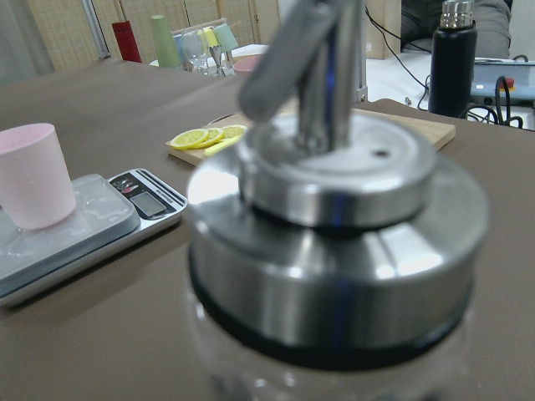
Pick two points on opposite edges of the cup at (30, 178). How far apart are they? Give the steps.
Real span ≈ 10.4 cm
Endpoints: (16, 127), (45, 226)
Apparent span = sqrt((45 - 16)^2 + (226 - 127)^2) = 103 px
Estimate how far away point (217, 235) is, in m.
0.20
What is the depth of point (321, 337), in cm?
19.0
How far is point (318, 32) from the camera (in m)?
0.18
